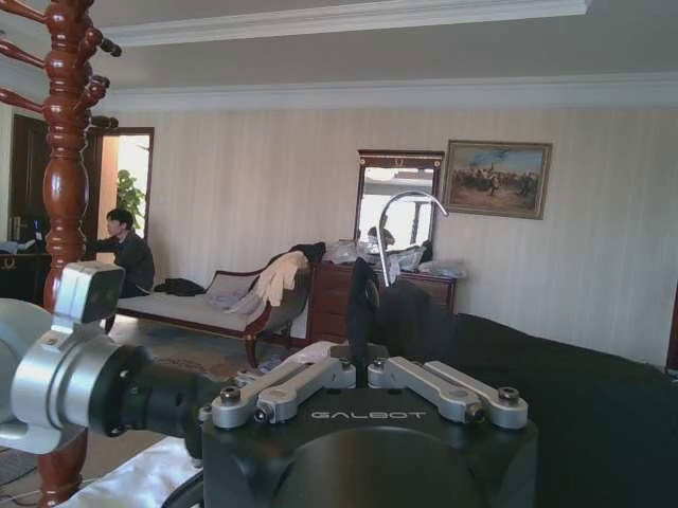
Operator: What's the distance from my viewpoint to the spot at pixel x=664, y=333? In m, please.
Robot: Depth: 3.11 m.
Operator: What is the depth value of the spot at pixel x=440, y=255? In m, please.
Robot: The spot at pixel x=440, y=255 sits about 3.62 m away.
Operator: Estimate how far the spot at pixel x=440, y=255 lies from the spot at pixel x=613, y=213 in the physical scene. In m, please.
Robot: It's about 1.36 m.
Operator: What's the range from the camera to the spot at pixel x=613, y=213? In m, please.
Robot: Close to 3.20 m.
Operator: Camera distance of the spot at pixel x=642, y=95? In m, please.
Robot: The depth is 3.11 m.
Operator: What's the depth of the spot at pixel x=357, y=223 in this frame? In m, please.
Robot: The spot at pixel x=357, y=223 sits about 3.78 m away.
